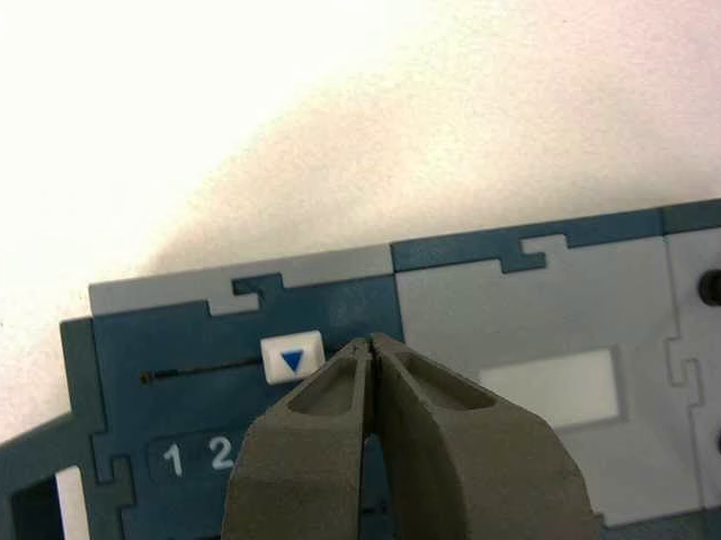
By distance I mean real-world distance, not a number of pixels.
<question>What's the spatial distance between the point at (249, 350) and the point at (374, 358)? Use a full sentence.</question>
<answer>The direct distance between the point at (249, 350) and the point at (374, 358) works out to 5.0 cm.</answer>
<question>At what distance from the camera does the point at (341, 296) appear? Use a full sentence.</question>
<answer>The point at (341, 296) sits 16.2 cm from the camera.</answer>
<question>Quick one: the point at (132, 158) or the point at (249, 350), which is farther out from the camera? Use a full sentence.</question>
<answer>Seen from the camera, of the point at (249, 350) and the point at (132, 158) the further one is the point at (132, 158).</answer>
